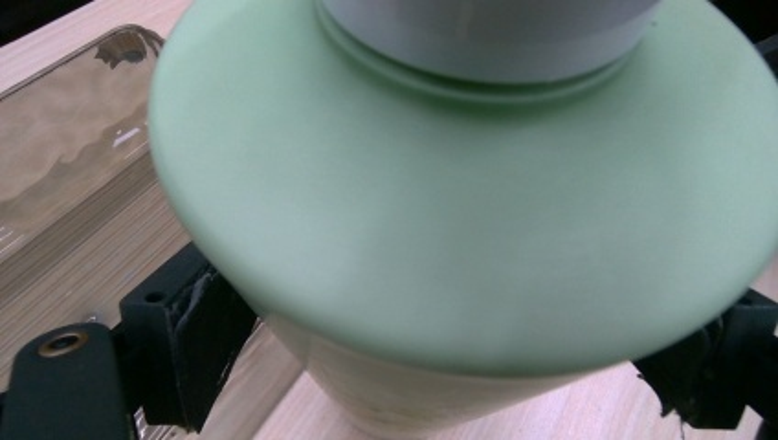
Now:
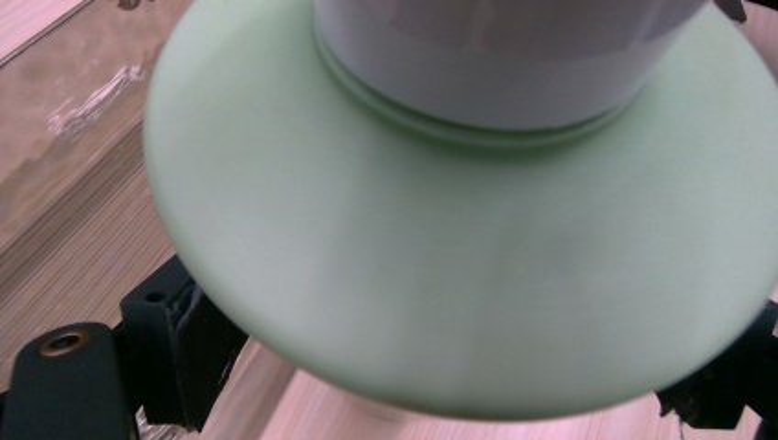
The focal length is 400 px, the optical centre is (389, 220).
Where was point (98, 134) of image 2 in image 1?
[23, 219]
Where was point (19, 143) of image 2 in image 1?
out of view
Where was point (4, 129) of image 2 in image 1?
out of view
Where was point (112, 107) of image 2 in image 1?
[43, 190]
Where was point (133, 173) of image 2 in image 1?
[54, 264]
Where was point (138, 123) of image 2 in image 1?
[76, 205]
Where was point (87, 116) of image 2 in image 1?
[7, 202]
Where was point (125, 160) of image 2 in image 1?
[51, 247]
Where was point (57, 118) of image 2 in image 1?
out of view
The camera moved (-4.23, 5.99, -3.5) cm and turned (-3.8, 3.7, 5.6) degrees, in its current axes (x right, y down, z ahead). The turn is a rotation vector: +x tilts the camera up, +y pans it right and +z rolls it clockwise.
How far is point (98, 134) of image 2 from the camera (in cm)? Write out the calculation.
In image 1: (23, 219)
Lens distortion: small
Corrected for the turn = (23, 219) rotated by (3.8, -3.7, -5.6) degrees = (-27, 231)
Disparity in x = -27 - 98 = -125 px
Pixels from centre = -27 - 389 = -416 px
Depth = (focal length × move right - pixels from centre × move ahead) / disparity = (400 × (-4.23) - (-416) × (-3.5)) / (-125) = (-1692 - 1456) / (-125) = -3148 / (-125) = 25.2 cm
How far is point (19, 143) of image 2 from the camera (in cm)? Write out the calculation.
In image 1: out of view, so can't triangulate
Depth ≈ 21.2 cm
